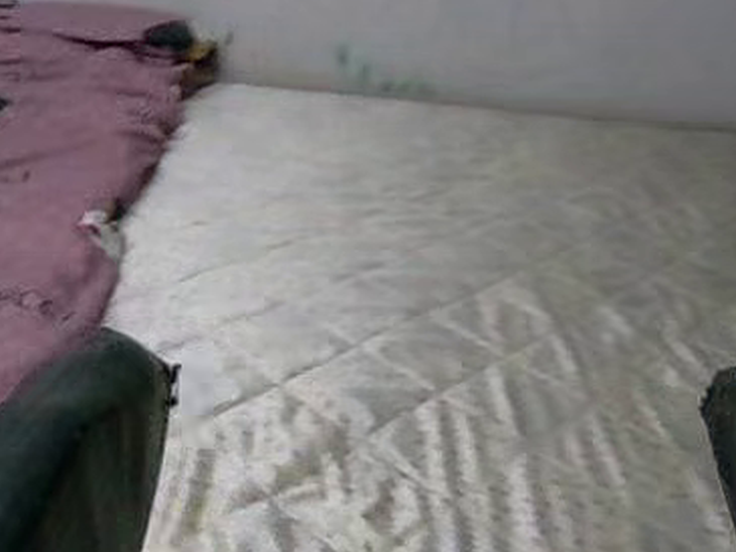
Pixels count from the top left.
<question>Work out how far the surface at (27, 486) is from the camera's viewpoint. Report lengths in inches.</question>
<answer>2.6 in</answer>
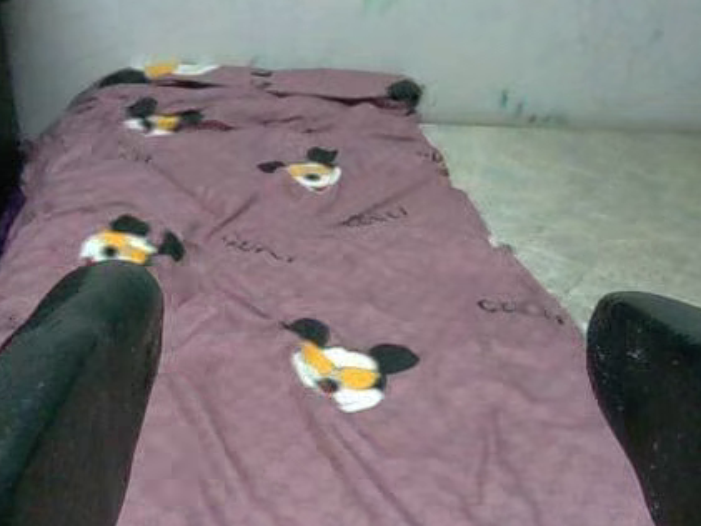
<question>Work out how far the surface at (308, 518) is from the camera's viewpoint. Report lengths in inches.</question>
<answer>20.0 in</answer>
